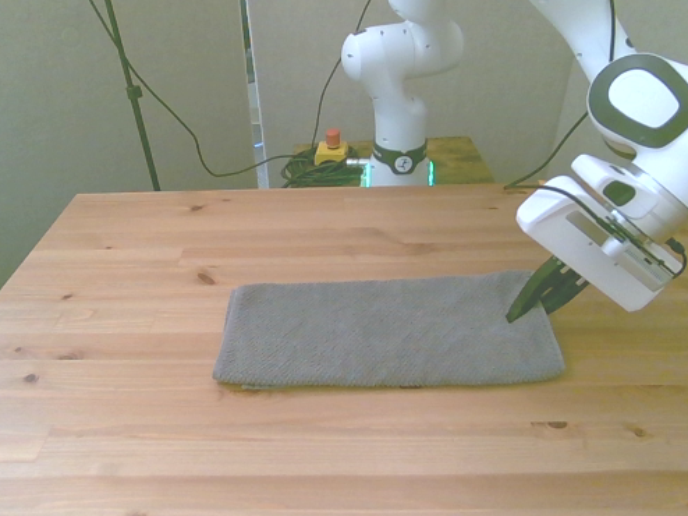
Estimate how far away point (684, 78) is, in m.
0.55
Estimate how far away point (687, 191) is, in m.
0.55
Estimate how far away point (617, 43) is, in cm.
68.3
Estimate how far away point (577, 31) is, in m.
0.70
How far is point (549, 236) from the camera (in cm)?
59.5
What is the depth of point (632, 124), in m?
0.56
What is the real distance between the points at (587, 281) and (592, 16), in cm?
33.6
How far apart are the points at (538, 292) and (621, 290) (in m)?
0.09
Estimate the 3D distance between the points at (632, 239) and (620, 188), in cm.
6.5
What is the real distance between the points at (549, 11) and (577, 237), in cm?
30.4
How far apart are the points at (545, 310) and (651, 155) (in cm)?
20.7
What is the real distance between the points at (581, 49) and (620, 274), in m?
0.30
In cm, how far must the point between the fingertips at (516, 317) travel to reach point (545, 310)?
3.6
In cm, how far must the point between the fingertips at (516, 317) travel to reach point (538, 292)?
4.9
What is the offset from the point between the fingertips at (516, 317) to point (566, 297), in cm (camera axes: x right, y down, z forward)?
4.9, -2.7, -2.7
